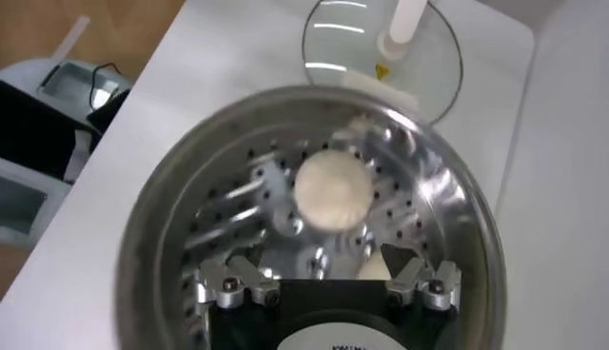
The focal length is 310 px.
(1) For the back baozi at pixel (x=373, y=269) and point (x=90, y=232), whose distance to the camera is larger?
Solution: point (x=90, y=232)
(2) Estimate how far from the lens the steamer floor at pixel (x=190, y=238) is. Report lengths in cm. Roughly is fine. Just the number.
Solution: 29
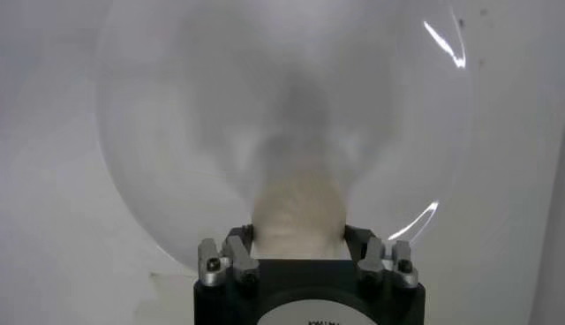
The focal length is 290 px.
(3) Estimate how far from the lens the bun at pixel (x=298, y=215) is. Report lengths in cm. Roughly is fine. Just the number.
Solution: 23
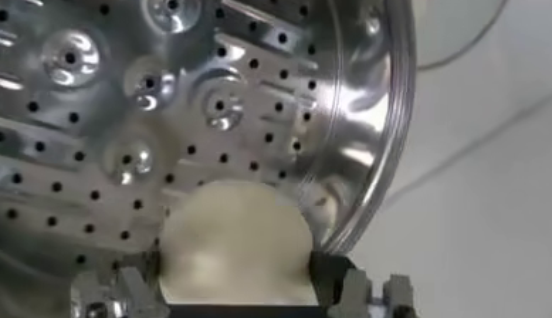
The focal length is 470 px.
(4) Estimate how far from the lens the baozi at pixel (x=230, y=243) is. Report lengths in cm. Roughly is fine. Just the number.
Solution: 22
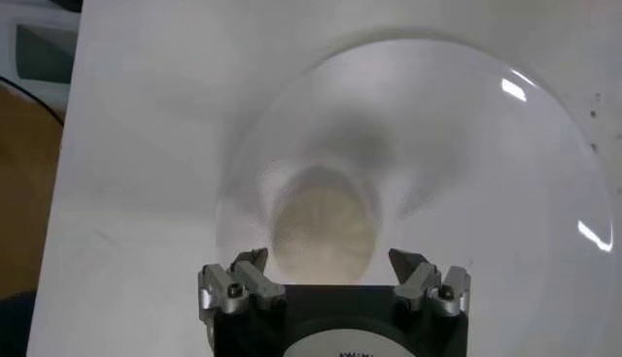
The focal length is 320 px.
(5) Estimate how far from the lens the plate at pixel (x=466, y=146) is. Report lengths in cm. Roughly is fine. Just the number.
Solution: 27
